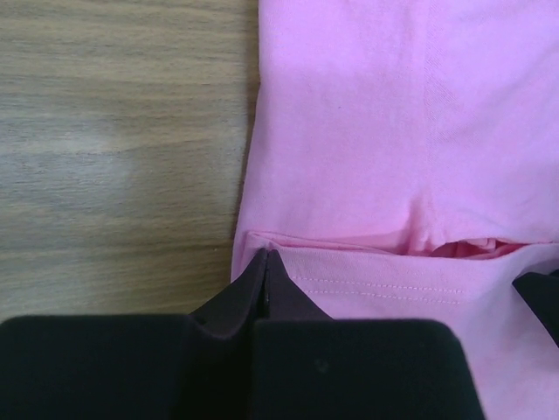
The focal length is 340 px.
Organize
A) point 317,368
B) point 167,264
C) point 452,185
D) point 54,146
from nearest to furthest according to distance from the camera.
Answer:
point 317,368 < point 54,146 < point 167,264 < point 452,185

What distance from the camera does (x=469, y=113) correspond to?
0.540ft

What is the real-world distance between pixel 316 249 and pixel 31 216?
0.112m

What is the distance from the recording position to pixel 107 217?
0.134 m

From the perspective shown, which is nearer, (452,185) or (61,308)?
(61,308)

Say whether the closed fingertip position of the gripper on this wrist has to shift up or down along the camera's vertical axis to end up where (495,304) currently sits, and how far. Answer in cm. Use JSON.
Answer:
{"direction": "down", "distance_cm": 3.2}

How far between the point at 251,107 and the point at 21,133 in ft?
0.278

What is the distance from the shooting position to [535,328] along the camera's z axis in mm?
210

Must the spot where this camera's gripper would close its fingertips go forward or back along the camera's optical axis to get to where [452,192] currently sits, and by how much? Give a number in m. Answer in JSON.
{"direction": "forward", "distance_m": 0.019}

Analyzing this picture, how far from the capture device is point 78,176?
0.128 meters

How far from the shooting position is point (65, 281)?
0.437 feet

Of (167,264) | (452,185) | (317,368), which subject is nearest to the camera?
(317,368)

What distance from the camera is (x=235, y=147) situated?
144 mm

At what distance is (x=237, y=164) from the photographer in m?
0.146

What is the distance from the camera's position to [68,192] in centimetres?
12.8

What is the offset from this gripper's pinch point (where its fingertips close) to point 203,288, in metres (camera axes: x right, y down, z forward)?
(-0.028, 0.014, 0.002)

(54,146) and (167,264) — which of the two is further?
(167,264)

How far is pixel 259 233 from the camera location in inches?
5.81

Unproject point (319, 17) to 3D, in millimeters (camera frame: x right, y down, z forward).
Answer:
(15, -79, 136)

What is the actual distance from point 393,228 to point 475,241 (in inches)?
1.86

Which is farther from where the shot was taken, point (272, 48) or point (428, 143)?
point (428, 143)

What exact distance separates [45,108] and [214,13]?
2.81 inches

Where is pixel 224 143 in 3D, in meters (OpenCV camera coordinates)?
(-0.024, -0.029, 0.143)

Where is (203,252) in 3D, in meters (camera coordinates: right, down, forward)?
(-0.034, 0.017, 0.148)

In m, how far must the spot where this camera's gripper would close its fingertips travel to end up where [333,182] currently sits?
0.044

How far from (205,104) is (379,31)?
0.258 ft

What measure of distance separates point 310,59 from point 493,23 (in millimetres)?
96
